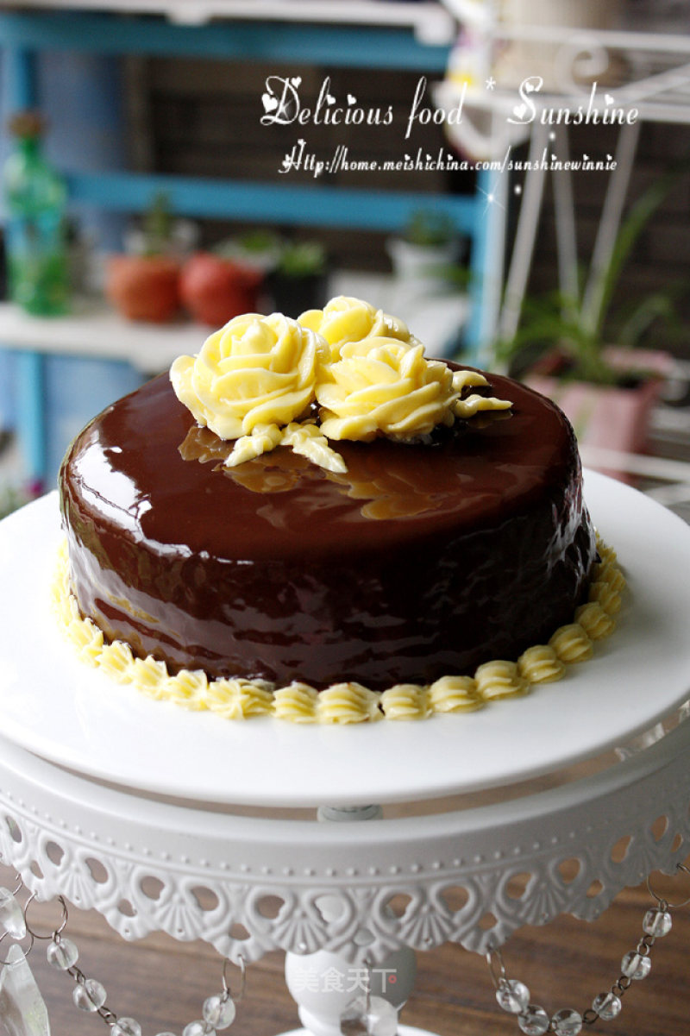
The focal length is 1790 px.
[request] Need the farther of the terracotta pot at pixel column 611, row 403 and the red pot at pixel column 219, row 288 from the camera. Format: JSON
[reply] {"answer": "red pot"}
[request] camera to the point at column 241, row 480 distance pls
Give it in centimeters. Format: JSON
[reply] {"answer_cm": 96.1}
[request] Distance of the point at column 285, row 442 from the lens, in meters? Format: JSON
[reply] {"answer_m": 0.987}
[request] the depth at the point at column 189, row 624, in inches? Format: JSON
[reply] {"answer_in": 37.5}
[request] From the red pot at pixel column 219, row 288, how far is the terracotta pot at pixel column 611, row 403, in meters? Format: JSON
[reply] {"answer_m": 0.494}
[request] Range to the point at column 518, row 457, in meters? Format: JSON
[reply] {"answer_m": 0.986}
